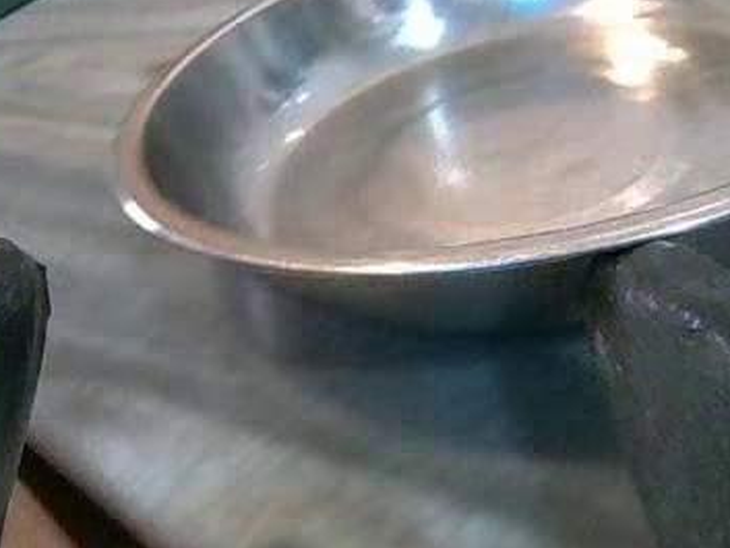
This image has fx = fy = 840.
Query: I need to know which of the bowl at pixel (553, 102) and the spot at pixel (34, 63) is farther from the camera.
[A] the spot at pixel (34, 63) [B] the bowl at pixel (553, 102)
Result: A
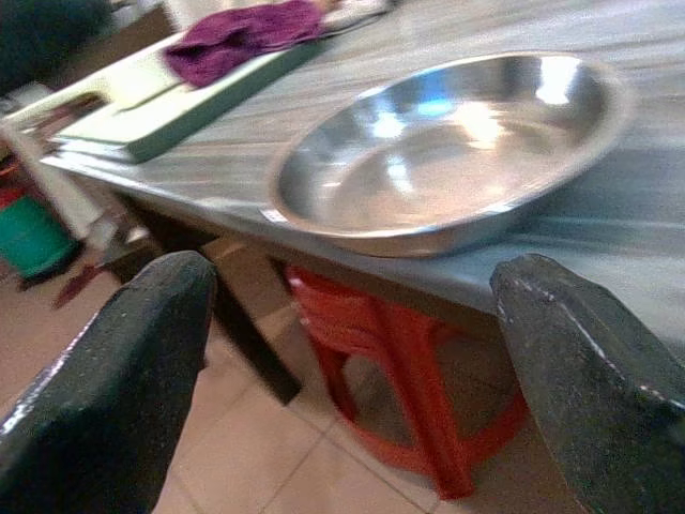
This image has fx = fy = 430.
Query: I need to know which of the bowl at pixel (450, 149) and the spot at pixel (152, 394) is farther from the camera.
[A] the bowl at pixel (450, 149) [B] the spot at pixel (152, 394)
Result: A
